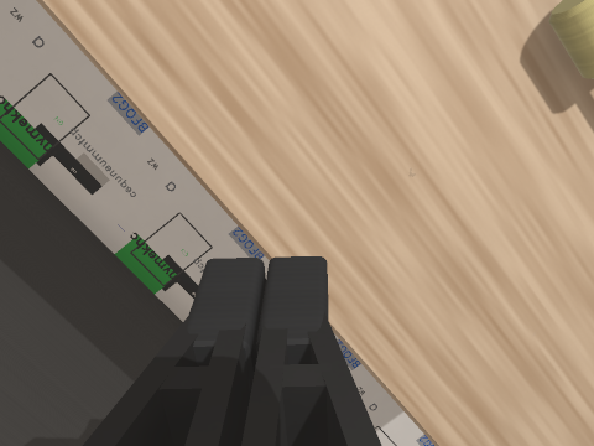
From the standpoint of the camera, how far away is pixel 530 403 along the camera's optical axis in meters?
0.213

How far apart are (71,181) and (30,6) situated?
0.258m

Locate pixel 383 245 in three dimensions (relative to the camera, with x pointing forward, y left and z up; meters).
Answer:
(0.190, -0.032, -0.008)

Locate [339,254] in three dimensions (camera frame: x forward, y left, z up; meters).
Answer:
(0.191, -0.016, -0.012)

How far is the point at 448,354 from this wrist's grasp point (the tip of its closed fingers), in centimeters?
14.6

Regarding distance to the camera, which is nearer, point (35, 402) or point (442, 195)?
point (442, 195)

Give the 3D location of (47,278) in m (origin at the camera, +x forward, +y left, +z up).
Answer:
(0.691, 0.322, -0.071)

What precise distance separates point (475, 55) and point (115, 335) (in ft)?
2.206

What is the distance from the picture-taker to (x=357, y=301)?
196 millimetres

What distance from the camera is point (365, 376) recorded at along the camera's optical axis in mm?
970

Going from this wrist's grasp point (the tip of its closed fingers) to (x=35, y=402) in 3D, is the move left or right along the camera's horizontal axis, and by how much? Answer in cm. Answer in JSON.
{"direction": "left", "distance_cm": 25.9}

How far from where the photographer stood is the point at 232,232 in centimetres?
88.0

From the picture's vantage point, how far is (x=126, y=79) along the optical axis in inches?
6.71

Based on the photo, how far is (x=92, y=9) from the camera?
16.4cm

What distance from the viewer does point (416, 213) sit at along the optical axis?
0.188 metres

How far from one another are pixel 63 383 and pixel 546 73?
585mm

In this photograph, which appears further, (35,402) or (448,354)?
(35,402)

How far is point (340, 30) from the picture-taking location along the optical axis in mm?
169

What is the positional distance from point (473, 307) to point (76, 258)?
69.8cm

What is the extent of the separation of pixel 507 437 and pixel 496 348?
4.4 centimetres

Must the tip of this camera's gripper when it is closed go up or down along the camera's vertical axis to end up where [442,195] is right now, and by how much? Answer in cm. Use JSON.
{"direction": "up", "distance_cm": 2.0}

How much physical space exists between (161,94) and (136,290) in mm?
739

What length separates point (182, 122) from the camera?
6.89 inches
